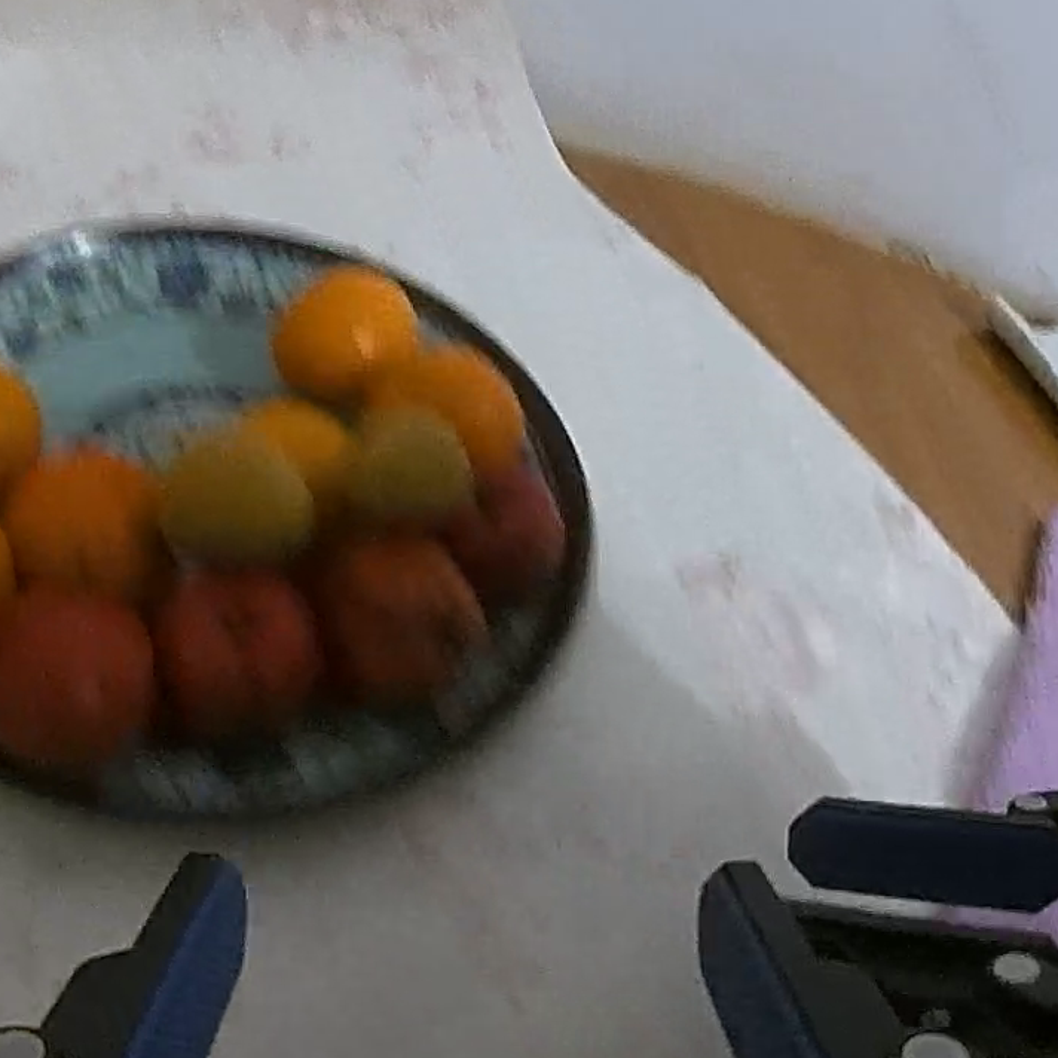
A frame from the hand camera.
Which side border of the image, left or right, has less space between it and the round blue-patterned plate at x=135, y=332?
left
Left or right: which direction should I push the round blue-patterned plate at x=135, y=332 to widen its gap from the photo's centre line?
left
